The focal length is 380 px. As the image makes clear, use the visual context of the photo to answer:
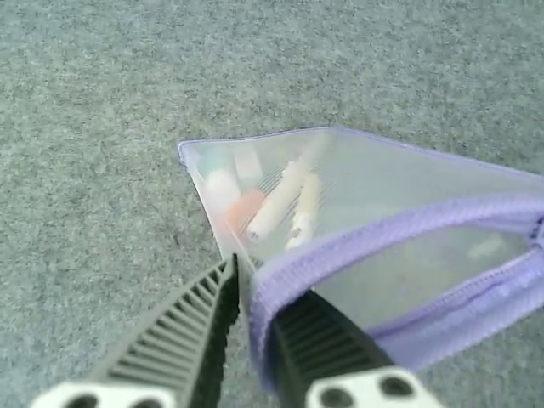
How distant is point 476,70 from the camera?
1.152 ft

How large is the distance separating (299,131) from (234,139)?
5.4 cm

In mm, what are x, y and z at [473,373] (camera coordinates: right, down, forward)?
(145, 121, 275)

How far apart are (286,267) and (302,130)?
0.729 ft

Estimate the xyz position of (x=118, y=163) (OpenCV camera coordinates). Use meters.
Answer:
(-0.111, -0.030, 0.281)

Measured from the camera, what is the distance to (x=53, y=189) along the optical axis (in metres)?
0.268

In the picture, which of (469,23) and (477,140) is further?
(469,23)

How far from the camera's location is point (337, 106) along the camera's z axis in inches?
12.61

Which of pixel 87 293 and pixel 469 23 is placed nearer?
pixel 87 293

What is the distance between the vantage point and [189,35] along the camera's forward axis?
1.048 ft

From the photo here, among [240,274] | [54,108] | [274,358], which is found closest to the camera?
[274,358]

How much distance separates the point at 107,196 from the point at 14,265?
0.236 ft

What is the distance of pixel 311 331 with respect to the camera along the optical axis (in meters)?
0.094

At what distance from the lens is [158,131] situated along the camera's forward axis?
0.292 metres

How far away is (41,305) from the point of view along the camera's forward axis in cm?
24.7

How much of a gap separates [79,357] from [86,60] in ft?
0.710

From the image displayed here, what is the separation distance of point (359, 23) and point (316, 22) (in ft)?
0.130

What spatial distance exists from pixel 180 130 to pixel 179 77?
0.046 metres

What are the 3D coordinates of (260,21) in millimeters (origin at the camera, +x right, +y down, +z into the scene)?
(-9, -158, 333)

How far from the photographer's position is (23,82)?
0.945 feet

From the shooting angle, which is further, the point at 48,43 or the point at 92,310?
the point at 48,43

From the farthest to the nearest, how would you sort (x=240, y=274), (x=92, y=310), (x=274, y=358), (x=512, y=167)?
(x=512, y=167), (x=92, y=310), (x=240, y=274), (x=274, y=358)

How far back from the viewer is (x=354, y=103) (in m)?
0.324
